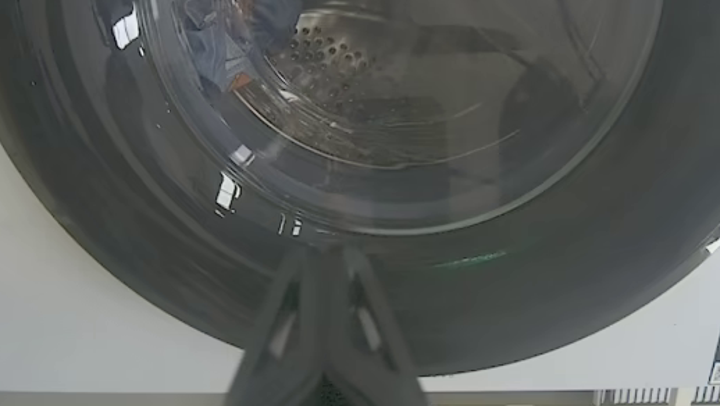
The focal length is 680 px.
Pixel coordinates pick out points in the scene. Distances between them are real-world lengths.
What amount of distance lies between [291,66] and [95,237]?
15.6cm

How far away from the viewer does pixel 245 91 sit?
0.424m

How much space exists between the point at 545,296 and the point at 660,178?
0.094 m

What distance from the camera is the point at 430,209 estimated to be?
0.422m

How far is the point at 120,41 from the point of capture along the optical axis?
36.6cm

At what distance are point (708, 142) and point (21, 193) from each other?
1.366 feet

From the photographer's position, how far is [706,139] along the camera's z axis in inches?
14.22

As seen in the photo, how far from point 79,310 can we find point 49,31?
219mm

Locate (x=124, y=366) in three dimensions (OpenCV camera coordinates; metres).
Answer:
(-0.175, 0.122, 0.509)

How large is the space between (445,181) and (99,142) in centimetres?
20.5

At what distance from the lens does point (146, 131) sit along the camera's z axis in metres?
0.384

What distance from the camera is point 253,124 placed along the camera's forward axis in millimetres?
429

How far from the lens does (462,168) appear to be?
1.353 ft

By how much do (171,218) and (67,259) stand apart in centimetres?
11.8

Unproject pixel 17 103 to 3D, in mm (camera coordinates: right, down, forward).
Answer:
(-189, -54, 364)

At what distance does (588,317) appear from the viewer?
411 mm

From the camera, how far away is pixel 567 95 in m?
0.383

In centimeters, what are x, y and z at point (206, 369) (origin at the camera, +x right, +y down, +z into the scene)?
(-11.2, 12.2, 50.3)
